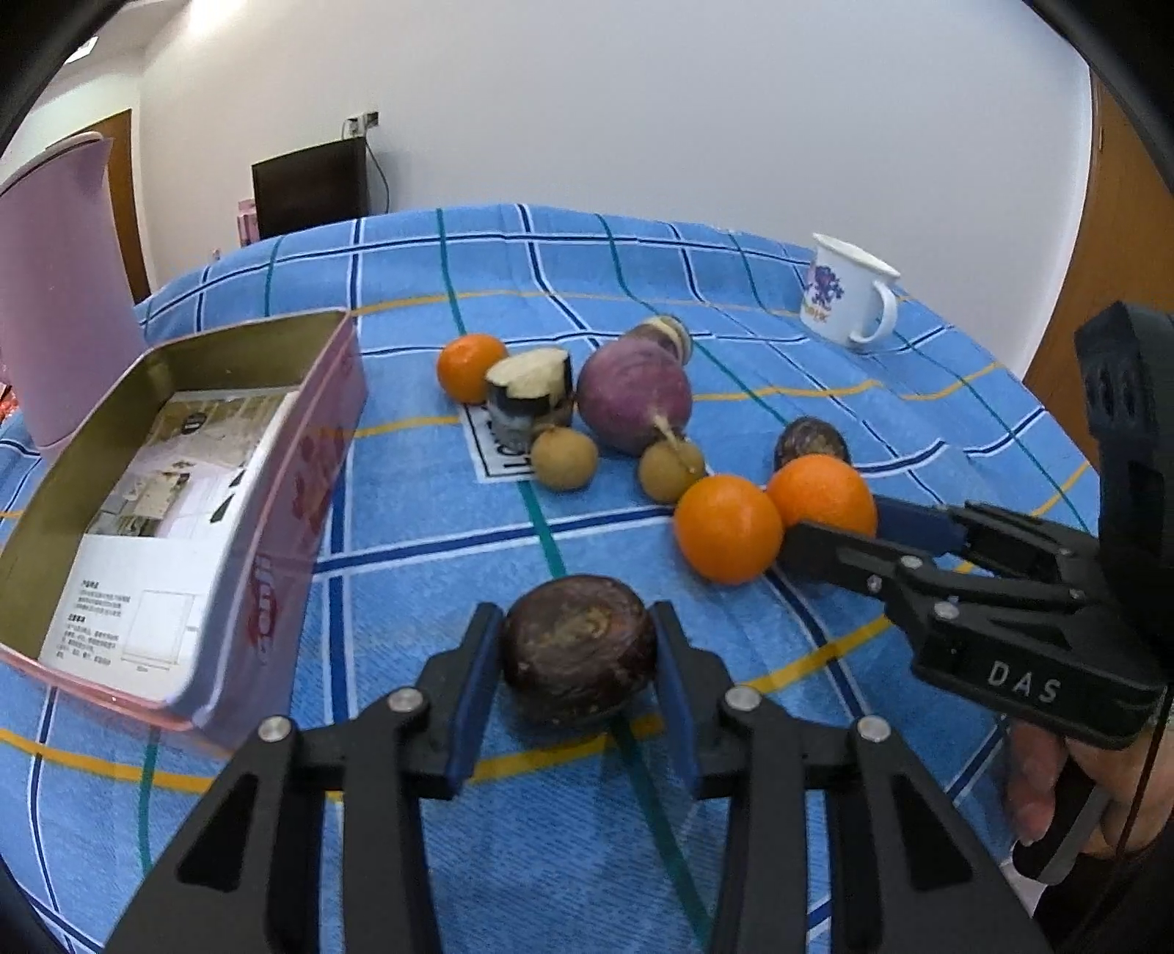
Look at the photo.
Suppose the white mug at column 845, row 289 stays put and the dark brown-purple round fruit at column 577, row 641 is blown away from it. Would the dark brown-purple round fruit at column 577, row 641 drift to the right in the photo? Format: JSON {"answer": "no"}
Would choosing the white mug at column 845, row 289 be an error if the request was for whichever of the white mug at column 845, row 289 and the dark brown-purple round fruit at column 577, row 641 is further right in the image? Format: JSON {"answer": "no"}
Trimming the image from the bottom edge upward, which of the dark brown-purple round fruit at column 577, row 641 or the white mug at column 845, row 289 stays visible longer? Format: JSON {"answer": "the white mug"}
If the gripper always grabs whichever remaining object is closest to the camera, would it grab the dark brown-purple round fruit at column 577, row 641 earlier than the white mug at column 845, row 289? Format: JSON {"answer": "yes"}
